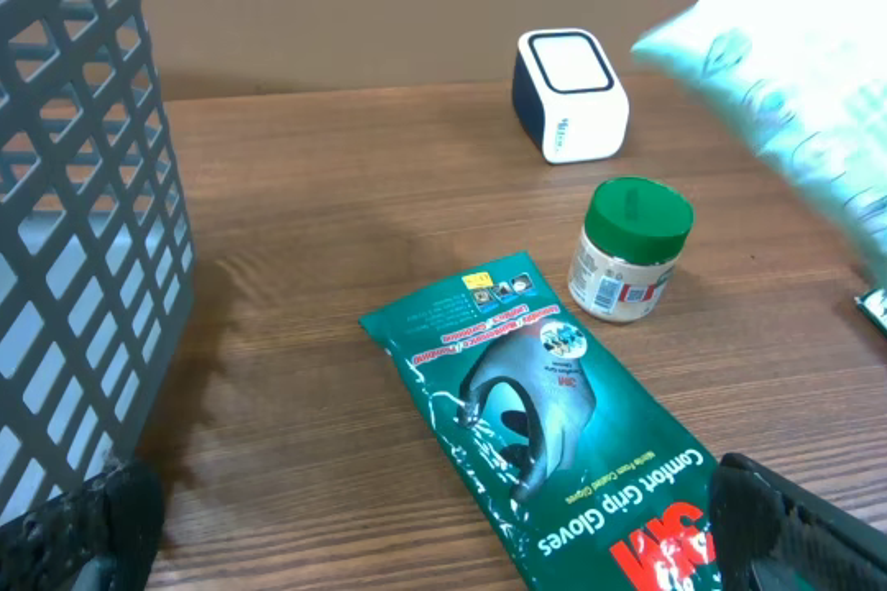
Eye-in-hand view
Check whether the grey basket located at x=51, y=240 lies right of the TCP.
=> no
would 20cm of forward travel leave the gripper short of the grey basket located at x=51, y=240
=> no
